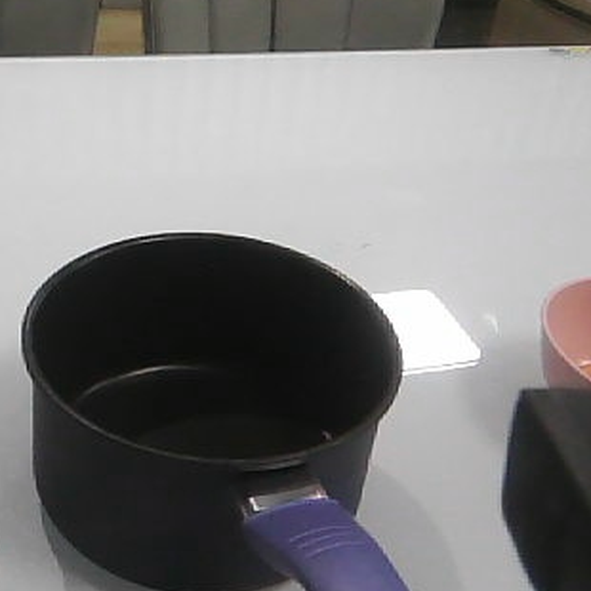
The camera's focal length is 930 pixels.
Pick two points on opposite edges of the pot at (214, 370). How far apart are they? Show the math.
True span ≈ 13.6 cm
Opposite edges: (61, 532), (366, 463)
Span in pixels = √((366 − 61)² + (532 − 463)²) = 313 px
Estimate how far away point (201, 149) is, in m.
0.787
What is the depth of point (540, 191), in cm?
77.8
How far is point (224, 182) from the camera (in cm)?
74.0
